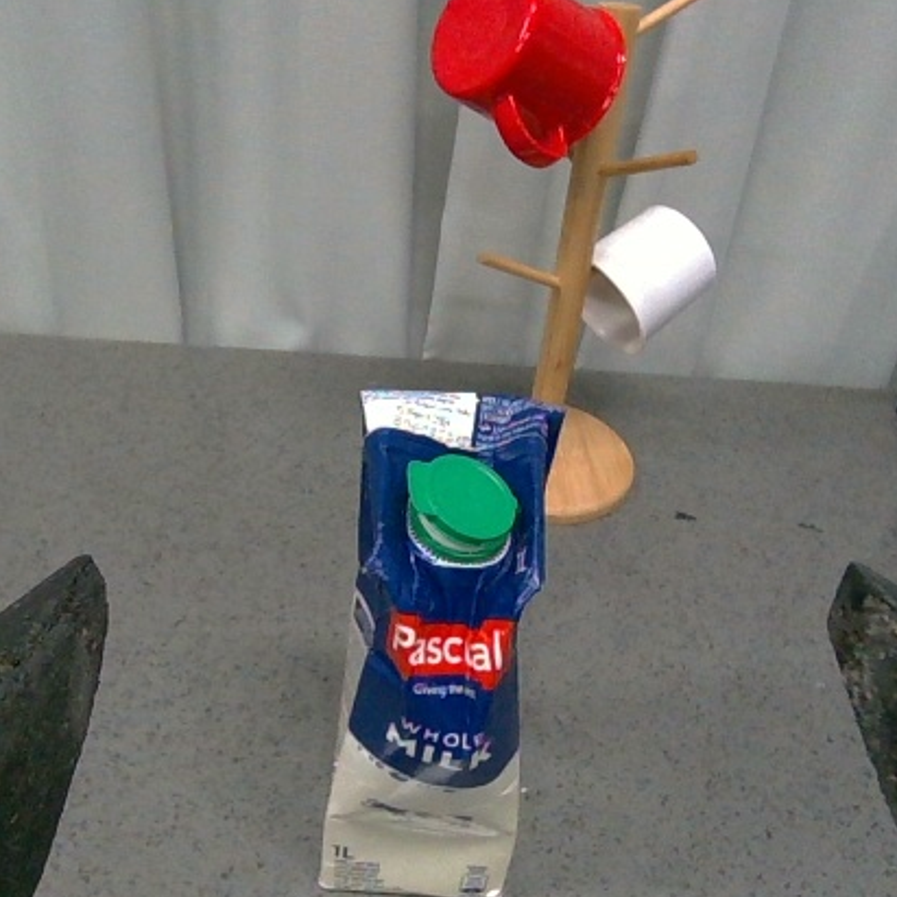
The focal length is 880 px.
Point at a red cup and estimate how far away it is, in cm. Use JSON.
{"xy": [524, 53], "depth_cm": 38.8}
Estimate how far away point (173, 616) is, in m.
0.467
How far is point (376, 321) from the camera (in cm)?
69.9
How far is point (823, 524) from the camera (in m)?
0.567
